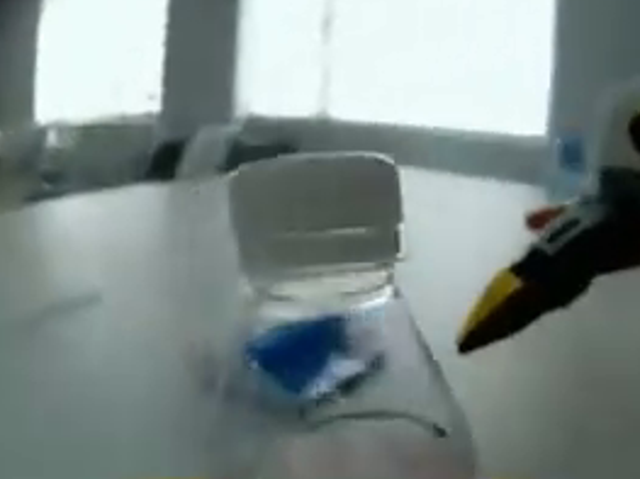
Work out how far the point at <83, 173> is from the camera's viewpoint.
242.2 centimeters
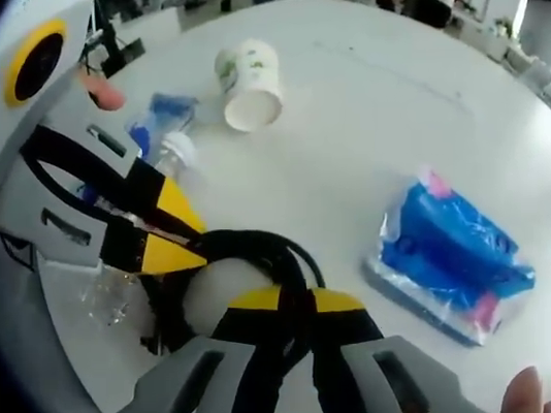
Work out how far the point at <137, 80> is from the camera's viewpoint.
32.6 centimeters
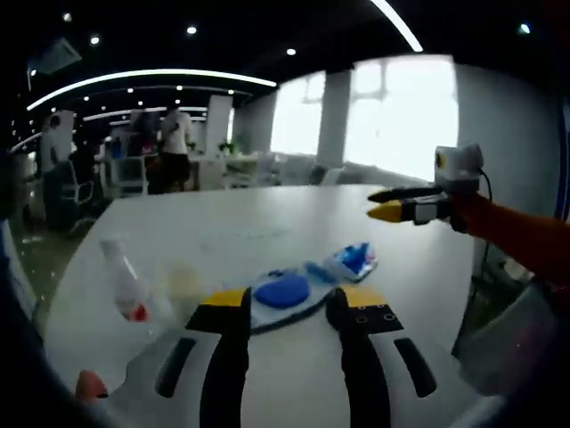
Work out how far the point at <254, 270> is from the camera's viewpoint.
40.4 centimeters
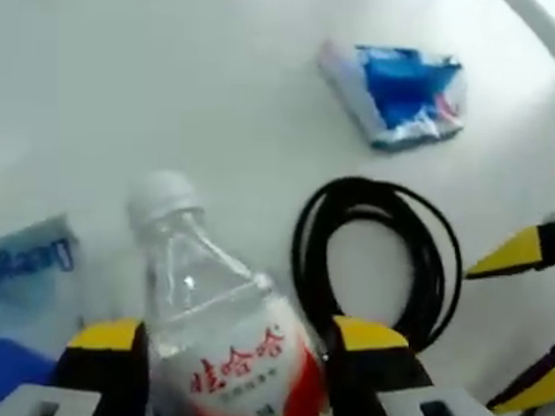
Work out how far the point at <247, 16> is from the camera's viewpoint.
24.3 centimeters
